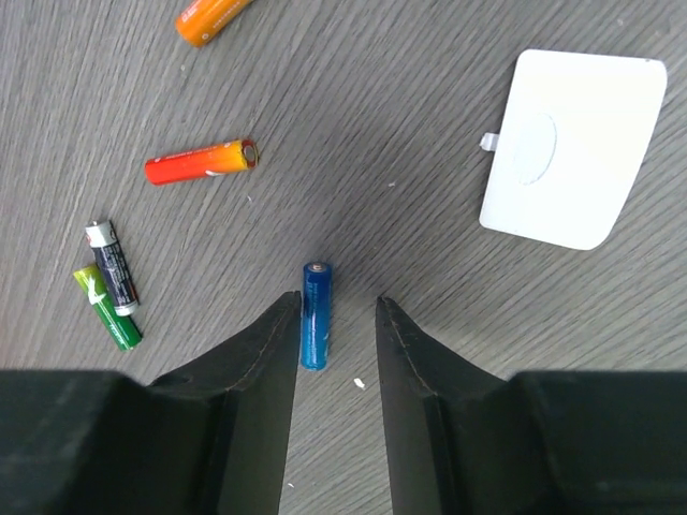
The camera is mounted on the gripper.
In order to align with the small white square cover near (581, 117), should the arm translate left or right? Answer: right
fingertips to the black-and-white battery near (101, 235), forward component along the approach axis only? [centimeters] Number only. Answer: 3.6
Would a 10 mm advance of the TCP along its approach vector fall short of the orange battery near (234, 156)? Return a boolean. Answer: True
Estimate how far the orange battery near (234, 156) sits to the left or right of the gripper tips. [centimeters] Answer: left 3.3
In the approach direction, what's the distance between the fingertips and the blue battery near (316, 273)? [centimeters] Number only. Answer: 0.8
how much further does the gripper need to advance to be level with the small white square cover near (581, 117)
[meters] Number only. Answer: 0.013
